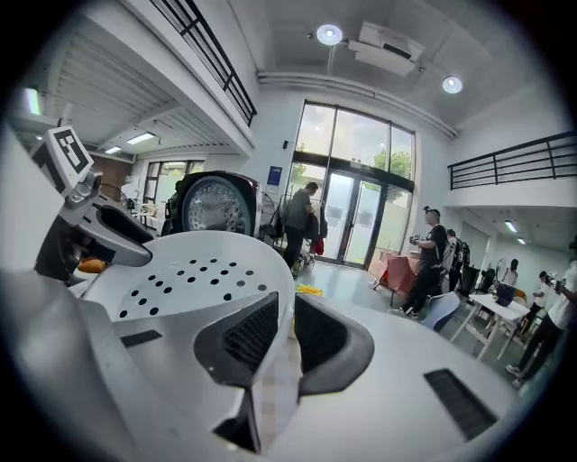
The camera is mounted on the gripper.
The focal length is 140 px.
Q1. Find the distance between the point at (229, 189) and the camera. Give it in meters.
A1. 0.294 meters

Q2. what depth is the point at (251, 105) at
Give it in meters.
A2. 2.641 meters

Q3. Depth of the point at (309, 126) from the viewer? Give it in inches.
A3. 124.2 inches

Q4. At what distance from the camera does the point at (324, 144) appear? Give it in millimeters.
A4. 3186 millimeters

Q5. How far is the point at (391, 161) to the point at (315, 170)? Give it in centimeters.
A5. 229.0 centimeters

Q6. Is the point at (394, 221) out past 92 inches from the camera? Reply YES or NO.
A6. YES

